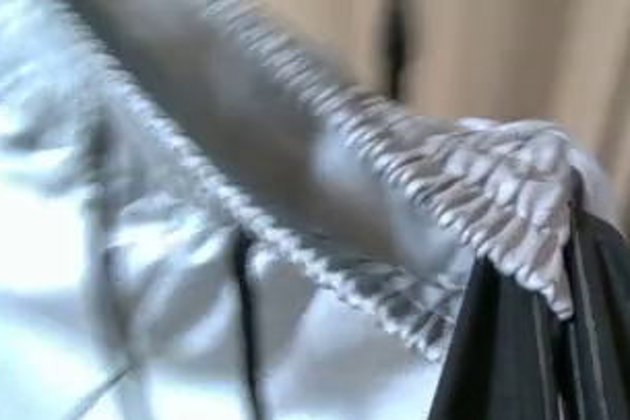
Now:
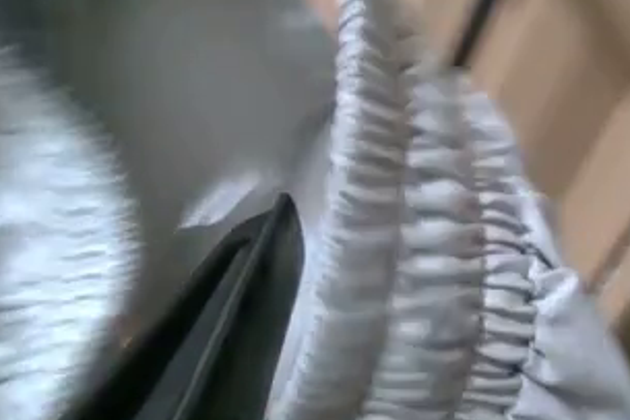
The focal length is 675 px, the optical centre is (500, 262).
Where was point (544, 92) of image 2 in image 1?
out of view
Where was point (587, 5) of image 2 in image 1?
out of view
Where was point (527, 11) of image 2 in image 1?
out of view
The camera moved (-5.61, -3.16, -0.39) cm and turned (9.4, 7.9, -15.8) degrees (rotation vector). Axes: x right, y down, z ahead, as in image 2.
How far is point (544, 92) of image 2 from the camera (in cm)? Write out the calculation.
Same point in image 1: out of view, so can't triangulate
Depth ~ 69.3 cm
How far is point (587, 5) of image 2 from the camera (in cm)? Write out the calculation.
Same point in image 1: out of view, so can't triangulate
Depth ~ 62.9 cm
